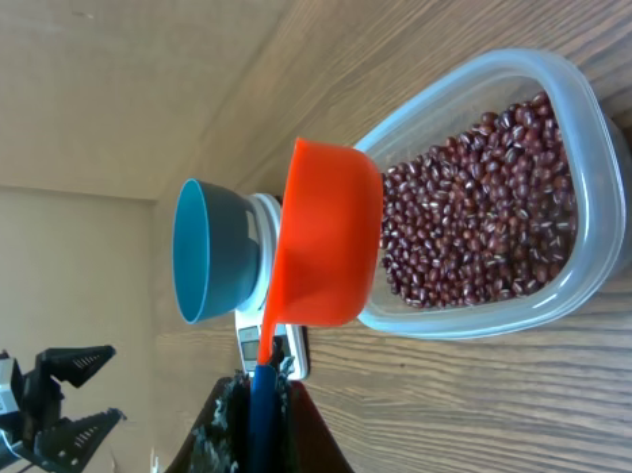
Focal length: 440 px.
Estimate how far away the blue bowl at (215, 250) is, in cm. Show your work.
True span ≈ 14.0 cm
Edges: (216, 185), (216, 315)
Span in pixels = 315 − 185 = 130 px
Depth = focal length × true span / span in pixels = 440 × 14.0 / 130 = 47.4 cm
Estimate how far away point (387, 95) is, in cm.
35.8
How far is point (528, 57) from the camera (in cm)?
17.2
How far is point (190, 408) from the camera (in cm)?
87.9
